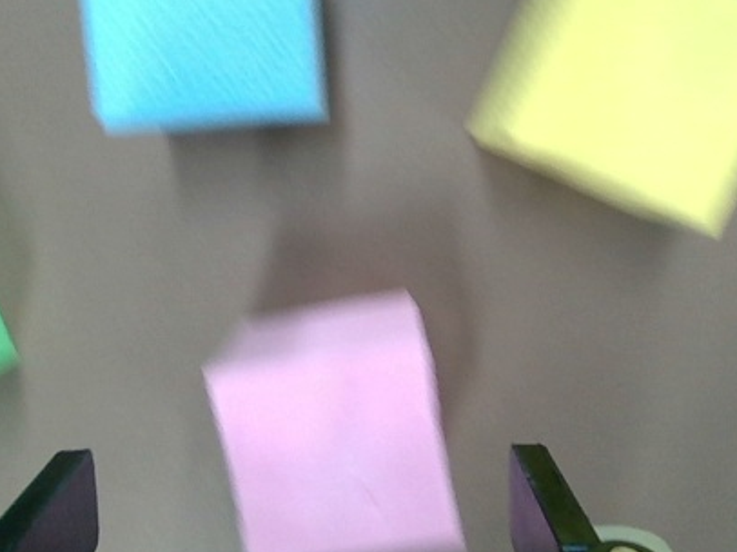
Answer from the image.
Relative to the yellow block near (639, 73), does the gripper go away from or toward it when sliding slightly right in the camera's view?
toward
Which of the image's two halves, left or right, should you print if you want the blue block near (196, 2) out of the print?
right
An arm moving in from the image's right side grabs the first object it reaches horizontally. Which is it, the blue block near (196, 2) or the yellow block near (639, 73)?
the yellow block
